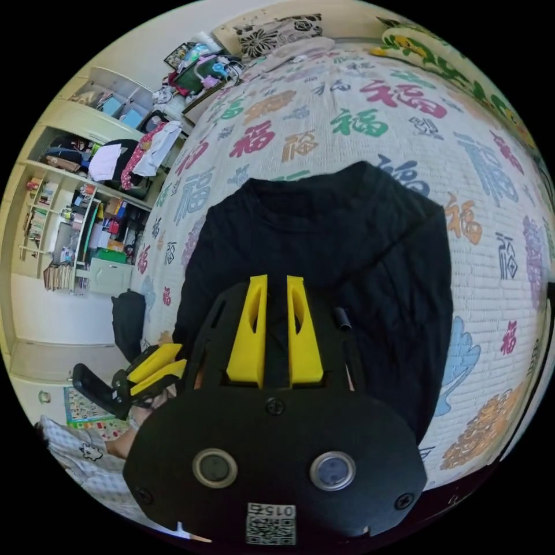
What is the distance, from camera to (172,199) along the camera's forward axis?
1.303 ft

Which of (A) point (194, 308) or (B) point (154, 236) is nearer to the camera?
(A) point (194, 308)

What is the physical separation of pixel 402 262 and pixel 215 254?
0.247m

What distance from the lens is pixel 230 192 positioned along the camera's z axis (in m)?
0.270

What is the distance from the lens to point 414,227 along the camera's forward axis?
0.123m

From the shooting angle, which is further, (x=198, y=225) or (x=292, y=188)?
(x=198, y=225)

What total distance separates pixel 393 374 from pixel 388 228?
5.75 inches

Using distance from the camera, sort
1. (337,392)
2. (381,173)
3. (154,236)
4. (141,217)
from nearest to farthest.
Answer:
1. (337,392)
2. (381,173)
3. (154,236)
4. (141,217)

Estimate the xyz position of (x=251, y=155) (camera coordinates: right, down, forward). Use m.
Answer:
(-0.048, -0.244, 0.262)

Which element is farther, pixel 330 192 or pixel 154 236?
pixel 154 236

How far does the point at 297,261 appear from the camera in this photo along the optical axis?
0.602 feet

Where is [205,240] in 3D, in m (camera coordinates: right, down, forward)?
(-0.121, -0.068, 0.260)

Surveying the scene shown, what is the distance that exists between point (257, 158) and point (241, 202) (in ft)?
0.356

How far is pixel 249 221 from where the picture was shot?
0.738 feet

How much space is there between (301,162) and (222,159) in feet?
0.719

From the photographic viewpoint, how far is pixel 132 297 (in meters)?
0.387

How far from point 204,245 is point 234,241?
6.6cm

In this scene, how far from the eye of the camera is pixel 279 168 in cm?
22.4

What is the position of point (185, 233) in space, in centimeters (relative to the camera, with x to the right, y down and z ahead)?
(-20.3, -10.5, 32.3)

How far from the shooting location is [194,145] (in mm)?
428

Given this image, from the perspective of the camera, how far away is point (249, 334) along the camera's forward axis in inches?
2.92

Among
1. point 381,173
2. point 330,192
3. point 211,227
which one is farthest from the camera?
point 211,227

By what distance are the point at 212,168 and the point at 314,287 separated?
14.52 inches
